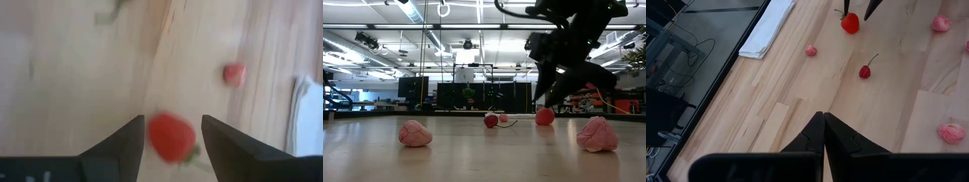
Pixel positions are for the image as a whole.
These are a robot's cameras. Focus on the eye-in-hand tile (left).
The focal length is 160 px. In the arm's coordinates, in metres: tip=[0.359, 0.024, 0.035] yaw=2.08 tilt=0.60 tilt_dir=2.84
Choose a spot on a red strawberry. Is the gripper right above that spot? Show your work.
Red strawberry: pixel (171, 137)
Spot straight below the gripper: (148, 114)
Offset right in the image: about 0.013 m
Offset up in the image: about -0.018 m
Image right, in the arm's axes = (cos(yaw), sin(yaw)) = (cos(2.08), sin(2.08)) = (-0.487, 0.873)
Image up, in the arm's axes = (-sin(yaw), cos(yaw)) = (-0.873, -0.487)
Move = offset right * image right + offset up * image up = 0.013 * (-0.487, 0.873) + (-0.018) * (-0.873, -0.487) = (0.009, 0.020) m
New position = tip + move = (0.359, 0.024) + (0.009, 0.020) = (0.368, 0.044) m
Distance to move = sqrt(0.009^2 + 0.020^2) = 0.022 m
Lined up (within 0.02 m)? 0.022 >= 0.02, so no
